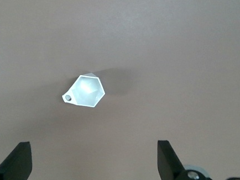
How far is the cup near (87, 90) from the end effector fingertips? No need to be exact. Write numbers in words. forty-five centimetres
